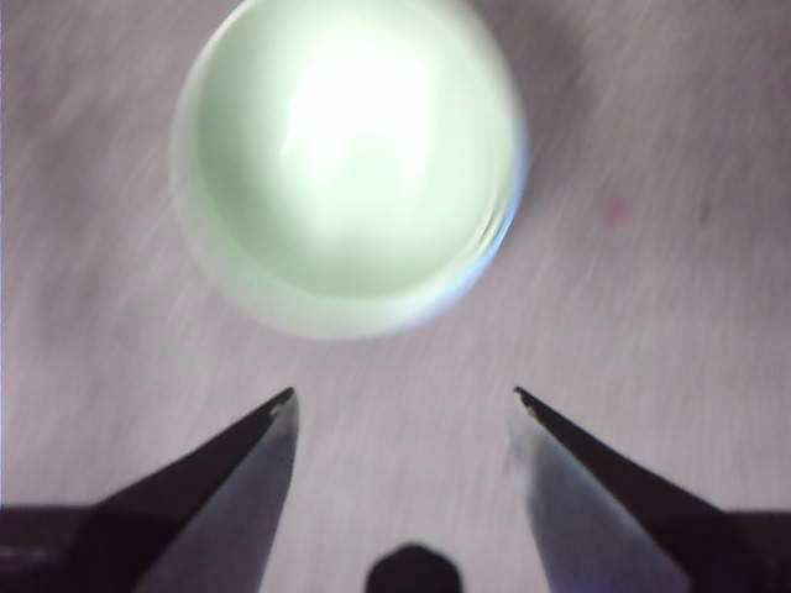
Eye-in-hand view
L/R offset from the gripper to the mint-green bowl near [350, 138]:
Left by 2.6 centimeters.
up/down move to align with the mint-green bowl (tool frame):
Up by 4.6 centimeters.
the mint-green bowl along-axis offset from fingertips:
15.8 centimeters.
